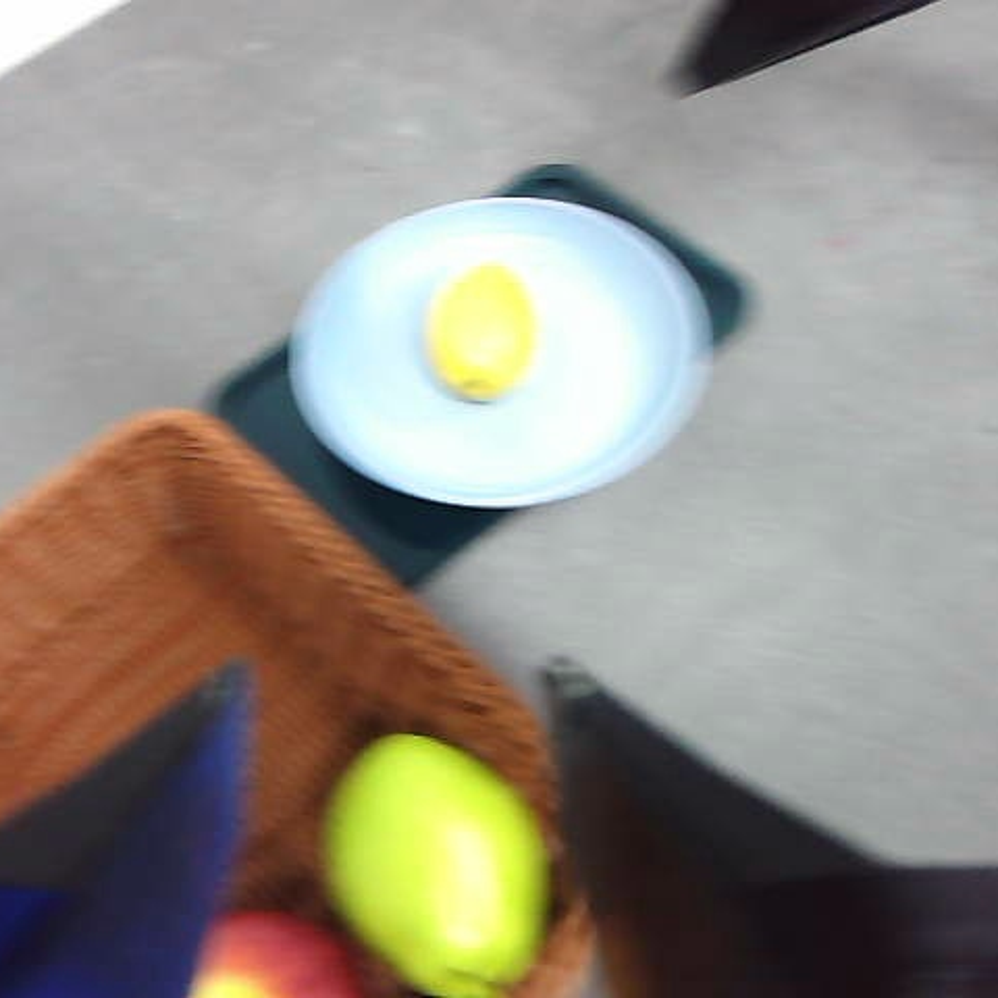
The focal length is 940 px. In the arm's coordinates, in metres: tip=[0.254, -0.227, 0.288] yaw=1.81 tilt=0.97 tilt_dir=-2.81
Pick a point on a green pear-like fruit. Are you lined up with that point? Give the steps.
Green pear-like fruit: pixel (437, 863)
Spot straight below the gripper: (484, 947)
Gap right in the image: about -0.013 m
Gap up in the image: about 0.024 m
Image right, in the arm's axes = (cos(yaw), sin(yaw)) = (cos(1.81), sin(1.81)) = (-0.237, 0.972)
Image up, in the arm's axes = (-sin(yaw), cos(yaw)) = (-0.972, -0.237)
Move = gap right * image right + gap up * image up = -0.013 * (-0.237, 0.972) + 0.024 * (-0.972, -0.237) = (-0.020, -0.018) m
New position = tip + move = (0.254, -0.227) + (-0.020, -0.018) = (0.234, -0.245) m
Length of the move = sqrt((-0.020)^2 + (-0.018)^2) = 0.027 m
Lined up (within 0.02 m)? 0.027 >= 0.02, so no
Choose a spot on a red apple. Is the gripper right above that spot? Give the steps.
Red apple: pixel (263, 955)
Spot straight below the gripper: (484, 947)
Gap right in the image: about -0.071 m
Gap up in the image: about -0.001 m
Image right, in the arm's axes = (cos(yaw), sin(yaw)) = (cos(1.81), sin(1.81)) = (-0.237, 0.972)
Image up, in the arm's axes = (-sin(yaw), cos(yaw)) = (-0.972, -0.237)
Move = gap right * image right + gap up * image up = -0.071 * (-0.237, 0.972) + (-0.001) * (-0.972, -0.237) = (0.018, -0.069) m
New position = tip + move = (0.254, -0.227) + (0.018, -0.069) = (0.272, -0.296) m
Length of the move = sqrt(0.018^2 + (-0.069)^2) = 0.071 m
Lined up (within 0.02 m)? 0.071 >= 0.02, so no
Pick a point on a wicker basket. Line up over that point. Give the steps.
Wicker basket: pixel (165, 560)
Spot straight below the gripper: (484, 947)
Gap right in the image: about -0.150 m
Gap up in the image: about 0.187 m
Image right, in the arm's axes = (cos(yaw), sin(yaw)) = (cos(1.81), sin(1.81)) = (-0.237, 0.972)
Image up, in the arm's axes = (-sin(yaw), cos(yaw)) = (-0.972, -0.237)
Move = gap right * image right + gap up * image up = -0.150 * (-0.237, 0.972) + 0.187 * (-0.972, -0.237) = (-0.146, -0.190) m
New position = tip + move = (0.254, -0.227) + (-0.146, -0.190) = (0.108, -0.417) m
Length of the move = sqrt((-0.146)^2 + (-0.190)^2) = 0.240 m
Already lined up (within 0.02 m)? 0.240 >= 0.02, so no
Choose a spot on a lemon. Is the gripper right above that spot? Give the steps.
Lemon: pixel (479, 321)
Spot straight below the gripper: (484, 947)
Gap right in the image: about 0.014 m
Gap up in the image: about 0.281 m
Image right, in the arm's axes = (cos(yaw), sin(yaw)) = (cos(1.81), sin(1.81)) = (-0.237, 0.972)
Image up, in the arm's axes = (-sin(yaw), cos(yaw)) = (-0.972, -0.237)
Move = gap right * image right + gap up * image up = 0.014 * (-0.237, 0.972) + 0.281 * (-0.972, -0.237) = (-0.276, -0.053) m
New position = tip + move = (0.254, -0.227) + (-0.276, -0.053) = (-0.022, -0.280) m
Length of the move = sqrt((-0.276)^2 + (-0.053)^2) = 0.281 m
Lined up (within 0.02 m)? 0.281 >= 0.02, so no
